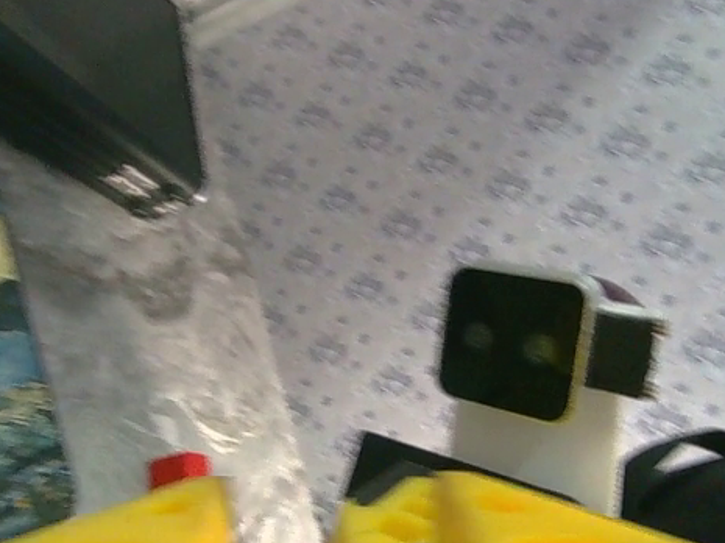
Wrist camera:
how far away is the point at <530, 253> from the camera in this shot
In millimetres, please. Number only.
Answer:
665
What's the camera's distance to the point at <495, 311> (millimetres)? Number only.
Answer:
162
Camera-to-point at <685, 222> range (millimetres)? Number only.
Answer:
637
Can you estimate how far the point at <258, 528> is from the point at <440, 91> (millimetres)? Number only.
Answer:
510
Is the point at <440, 91> or the point at <258, 528> the nearer one?
Answer:
point at <258, 528>
For my depth test, please say which of the point at <685, 163> and the point at <234, 453> is the farther object.
Answer:
point at <685, 163>
